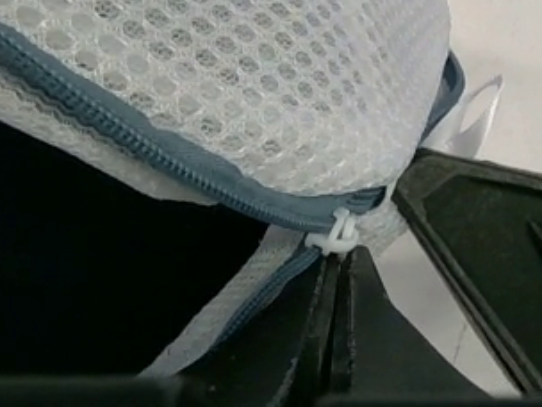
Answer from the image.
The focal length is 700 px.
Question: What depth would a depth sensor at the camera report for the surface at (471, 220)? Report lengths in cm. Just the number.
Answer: 16.0

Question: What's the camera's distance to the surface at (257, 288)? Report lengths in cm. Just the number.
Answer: 12.9

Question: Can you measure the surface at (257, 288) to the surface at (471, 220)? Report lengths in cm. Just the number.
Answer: 5.9

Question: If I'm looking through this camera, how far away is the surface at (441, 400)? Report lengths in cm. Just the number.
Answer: 3.2

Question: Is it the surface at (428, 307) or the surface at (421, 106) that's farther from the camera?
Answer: surface at (428, 307)

